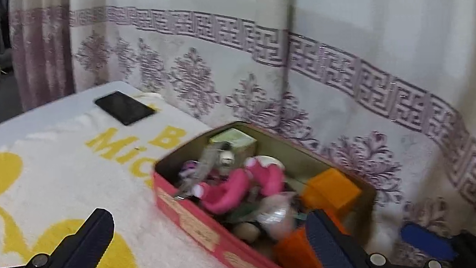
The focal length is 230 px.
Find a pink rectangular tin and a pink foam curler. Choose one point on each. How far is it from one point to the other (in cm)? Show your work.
Pink rectangular tin: at (225, 249), depth ~ 20.7 cm
Pink foam curler: at (233, 185), depth ~ 22.6 cm
Offset in the image plane ~ 6.2 cm
Depth offset = 22.6 - 20.7 = 1.9 cm
Total distance = sqrt(offset in the image plane**2 + depth offset**2) = sqrt(6.2**2 + 1.9**2) = 6.5 cm
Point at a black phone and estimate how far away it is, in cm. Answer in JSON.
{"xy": [125, 107], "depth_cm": 49.8}
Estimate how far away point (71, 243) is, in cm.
7.2
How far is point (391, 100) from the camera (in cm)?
19.1
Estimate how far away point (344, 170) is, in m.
0.274
